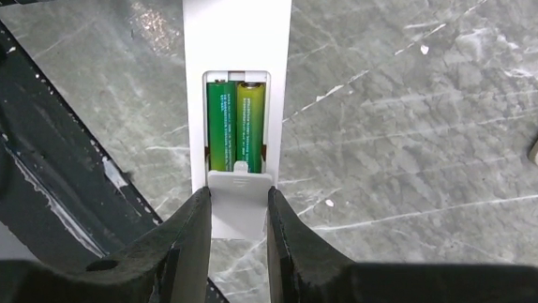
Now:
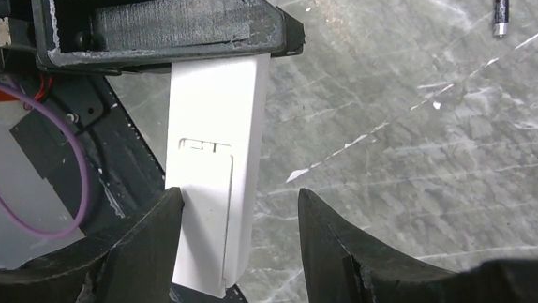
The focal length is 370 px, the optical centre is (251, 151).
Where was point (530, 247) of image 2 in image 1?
[501, 200]
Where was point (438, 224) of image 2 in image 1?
[413, 183]
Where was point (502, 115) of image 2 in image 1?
[494, 62]
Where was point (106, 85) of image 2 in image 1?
out of view
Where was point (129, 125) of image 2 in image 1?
[37, 76]
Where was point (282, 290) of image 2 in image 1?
[244, 259]
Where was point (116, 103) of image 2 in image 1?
[14, 46]
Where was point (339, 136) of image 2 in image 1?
[310, 87]
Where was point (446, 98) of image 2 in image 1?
[436, 40]
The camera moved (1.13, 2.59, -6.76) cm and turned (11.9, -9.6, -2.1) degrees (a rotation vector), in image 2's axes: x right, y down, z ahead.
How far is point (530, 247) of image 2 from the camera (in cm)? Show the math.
In image 1: (501, 200)
Lens distortion: small
Without the rotation = (501, 200) rotated by (-11.9, 9.6, 2.1) degrees = (620, 309)
Disparity in x = 620 - 530 = 90 px
Pixels from centre = 620 - 251 = 369 px
Depth = (focal length * move right - pixels from centre * move ahead) / disparity = (370 * 1.13 - 369 * (-6.76)) / 90 = (418.1 - (-2494.44)) / 90 = 2912.54 / 90 = 32.4 cm
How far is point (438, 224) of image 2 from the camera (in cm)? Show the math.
In image 1: (413, 183)
Lens distortion: small
Without the rotation = (413, 183) rotated by (-11.9, 9.6, 2.1) degrees = (500, 279)
Disparity in x = 500 - 438 = 62 px
Pixels from centre = 500 - 251 = 249 px
Depth = (focal length * move right - pixels from centre * move ahead) / disparity = (370 * 1.13 - 249 * (-6.76)) / 62 = (418.1 - (-1683.24)) / 62 = 2101.34 / 62 = 33.9 cm
